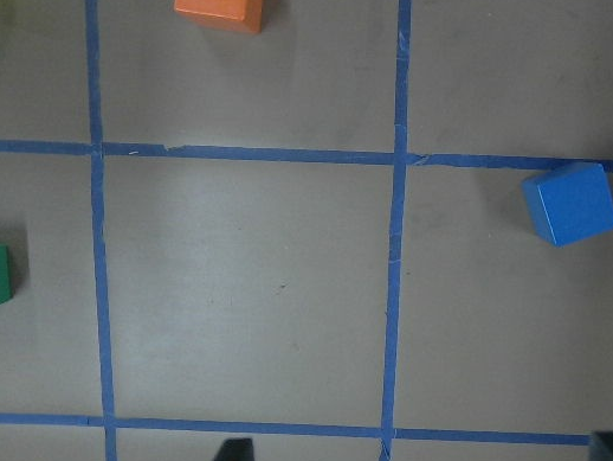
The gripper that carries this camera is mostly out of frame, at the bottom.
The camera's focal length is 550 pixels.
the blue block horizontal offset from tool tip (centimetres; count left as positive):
-12.7
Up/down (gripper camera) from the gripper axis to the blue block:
up
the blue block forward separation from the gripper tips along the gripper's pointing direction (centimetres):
24.7
